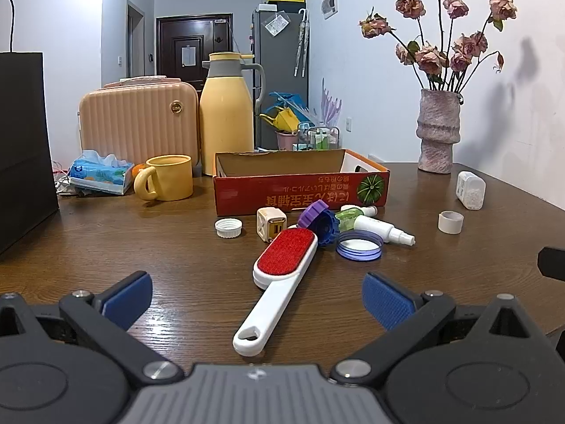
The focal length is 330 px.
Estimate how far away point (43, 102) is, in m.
0.537
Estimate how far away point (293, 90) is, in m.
3.319
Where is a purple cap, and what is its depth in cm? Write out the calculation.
Pixel: (317, 207)
Edges: (298, 226), (324, 201)
Size in the image = sqrt((324 - 298)^2 + (226 - 201)^2) = 36 px
True size ≈ 5.1 cm
Distance = focal length * true size / size in the image = 330 * 5.1 / 36 = 46.7 cm
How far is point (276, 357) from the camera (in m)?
0.266
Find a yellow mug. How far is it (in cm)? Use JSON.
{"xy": [167, 179], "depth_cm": 64.4}
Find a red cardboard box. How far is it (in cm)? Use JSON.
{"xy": [285, 179], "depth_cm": 56.7}
